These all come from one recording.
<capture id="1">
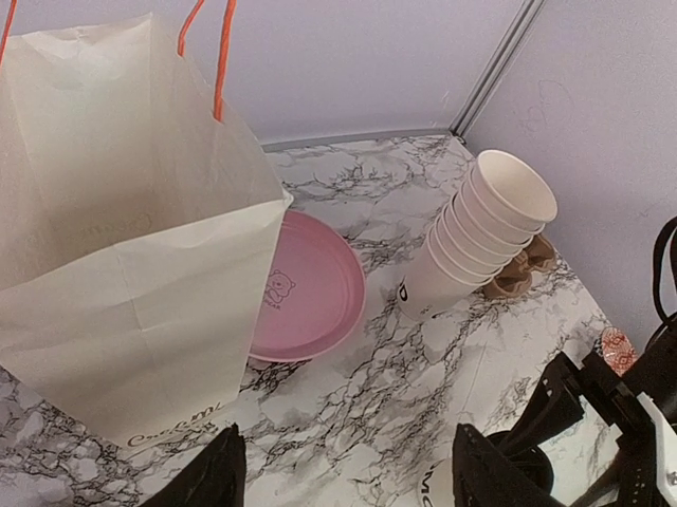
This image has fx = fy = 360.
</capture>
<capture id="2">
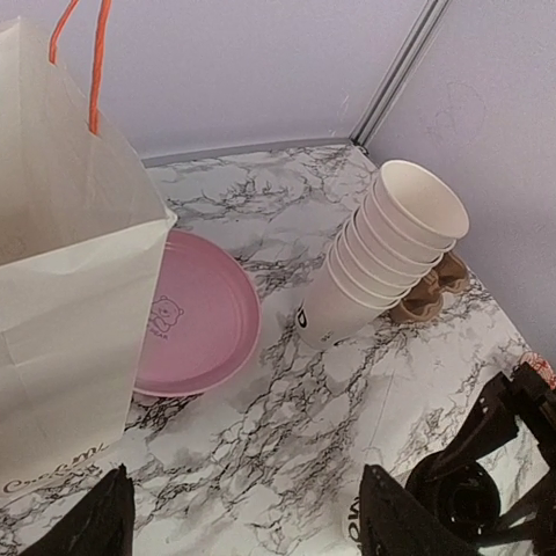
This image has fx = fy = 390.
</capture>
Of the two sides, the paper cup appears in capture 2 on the right.
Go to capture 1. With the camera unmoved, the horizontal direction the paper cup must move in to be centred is left.
